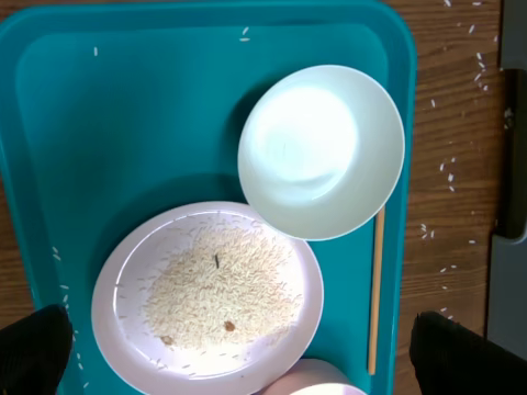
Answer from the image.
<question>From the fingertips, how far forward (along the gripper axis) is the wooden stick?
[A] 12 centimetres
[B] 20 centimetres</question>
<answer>[B]</answer>
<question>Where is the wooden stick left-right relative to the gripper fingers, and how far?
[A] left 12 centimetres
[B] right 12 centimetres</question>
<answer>[B]</answer>
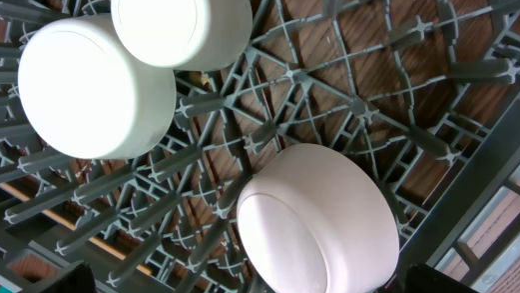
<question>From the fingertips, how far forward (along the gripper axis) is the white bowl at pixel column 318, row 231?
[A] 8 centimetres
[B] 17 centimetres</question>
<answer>[A]</answer>
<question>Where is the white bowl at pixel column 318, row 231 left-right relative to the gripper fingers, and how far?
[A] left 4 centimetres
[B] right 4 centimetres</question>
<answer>[B]</answer>
